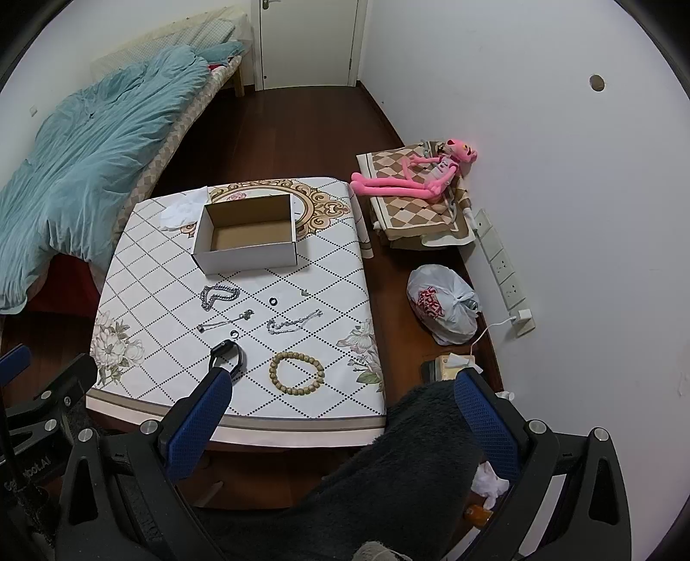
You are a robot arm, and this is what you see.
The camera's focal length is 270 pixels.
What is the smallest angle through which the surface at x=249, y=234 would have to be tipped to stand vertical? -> 89°
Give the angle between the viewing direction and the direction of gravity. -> 30°
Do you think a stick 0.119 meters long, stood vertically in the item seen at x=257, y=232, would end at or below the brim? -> No
